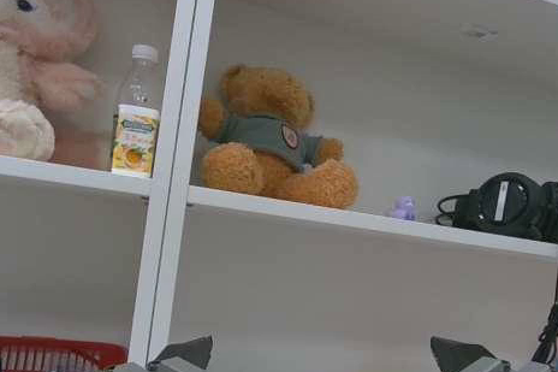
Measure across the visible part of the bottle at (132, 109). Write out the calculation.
True span ≈ 4.4 cm
Endpoints: (117, 107), (159, 113)
Apparent span = sqrt((159 - 117)^2 + (113 - 107)^2) = 42 px
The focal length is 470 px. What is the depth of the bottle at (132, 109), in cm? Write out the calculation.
Depth = focal length * true span / apparent span = 470 * 4.4 / 42 = 49.2 cm
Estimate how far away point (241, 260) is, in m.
0.758
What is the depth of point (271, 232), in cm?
77.0
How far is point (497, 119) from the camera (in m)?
0.891
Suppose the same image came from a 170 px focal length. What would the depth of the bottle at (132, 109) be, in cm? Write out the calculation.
Depth = focal length * true span / apparent span = 170 * 4.4 / 42 = 17.8 cm
